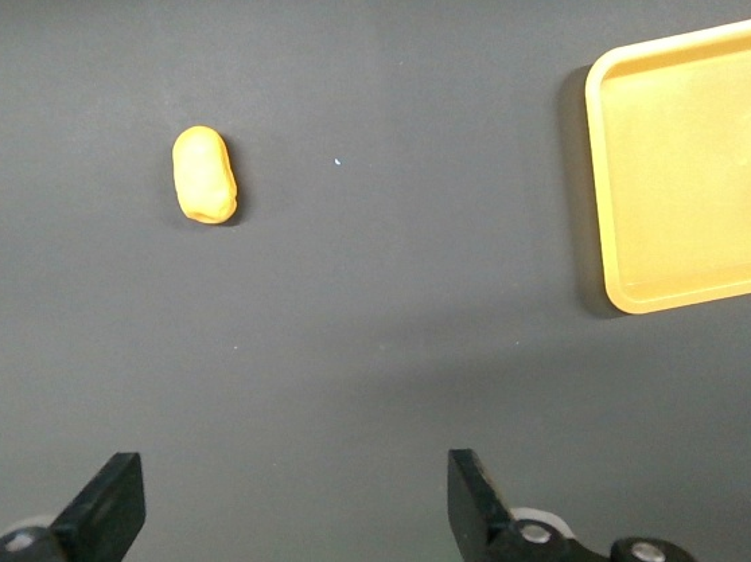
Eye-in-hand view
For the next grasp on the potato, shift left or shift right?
left
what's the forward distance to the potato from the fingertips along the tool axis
338 millimeters
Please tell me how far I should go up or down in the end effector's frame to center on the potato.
up by 138 millimeters
